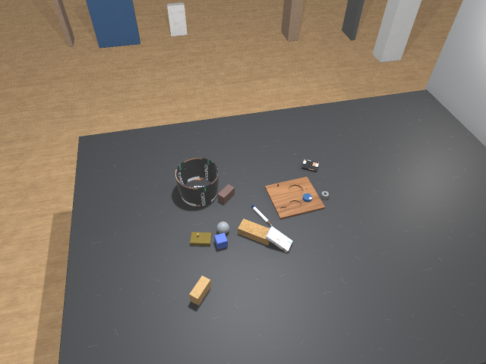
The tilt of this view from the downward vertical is 43 deg.
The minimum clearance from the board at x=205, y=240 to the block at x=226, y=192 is 130mm.
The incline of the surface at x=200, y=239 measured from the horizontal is 4 deg.
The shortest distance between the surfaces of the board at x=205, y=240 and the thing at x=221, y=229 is 20mm.
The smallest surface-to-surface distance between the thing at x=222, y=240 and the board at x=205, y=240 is 12mm.
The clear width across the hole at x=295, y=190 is 52mm.
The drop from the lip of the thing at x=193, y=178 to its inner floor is 98mm.
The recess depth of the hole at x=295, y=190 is 6mm.
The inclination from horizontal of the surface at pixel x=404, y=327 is 0 deg.
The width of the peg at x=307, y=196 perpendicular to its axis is 31mm.
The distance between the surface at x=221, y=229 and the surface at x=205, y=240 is 60mm.
